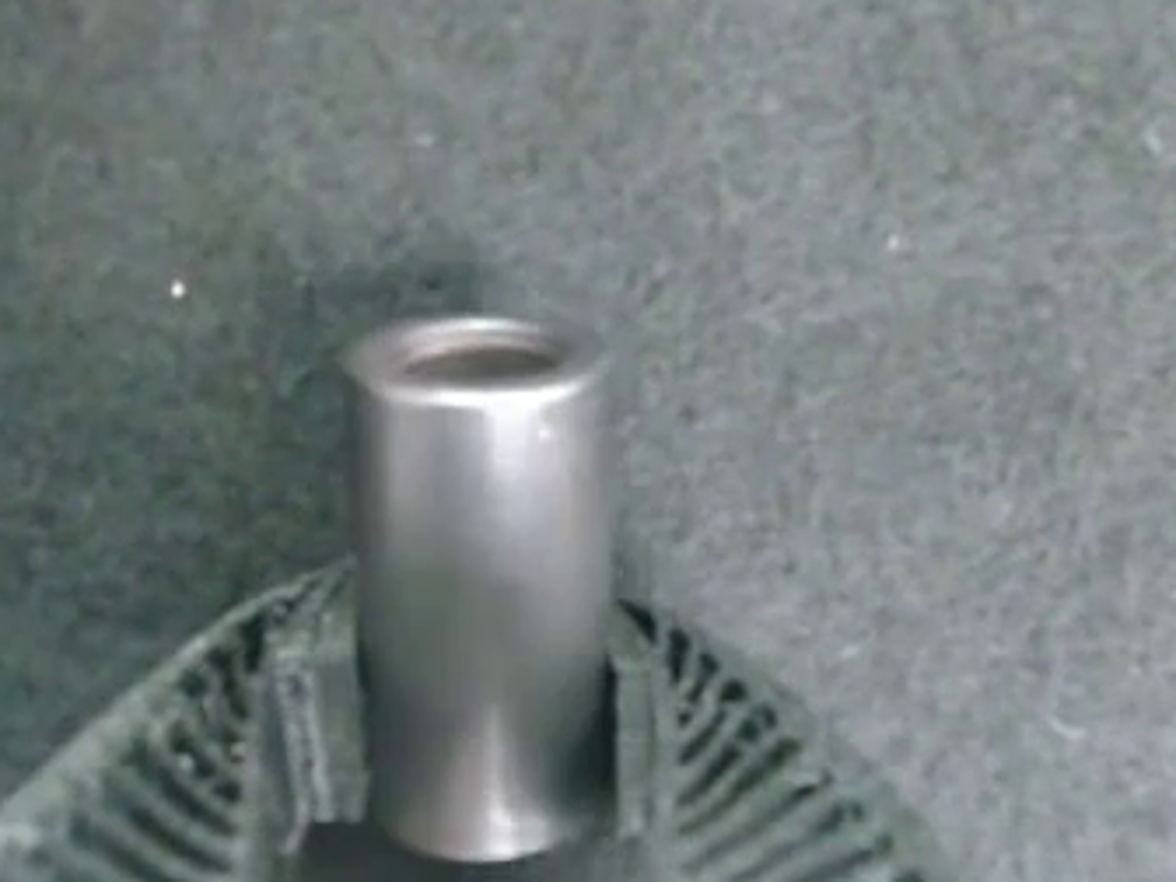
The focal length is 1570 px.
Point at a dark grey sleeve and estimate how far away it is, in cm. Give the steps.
Position in the image: (474, 568)
Edges: (359, 595), (614, 583)
Apparent span = √((614 - 359)² + (595 - 583)²) = 255 px
Actual span ≈ 1.8 cm
Depth = focal length × actual span / apparent span = 1570 × 1.8 / 255 = 11.1 cm
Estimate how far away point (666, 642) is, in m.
0.121
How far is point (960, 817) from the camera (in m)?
0.127
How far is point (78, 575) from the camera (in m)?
0.127
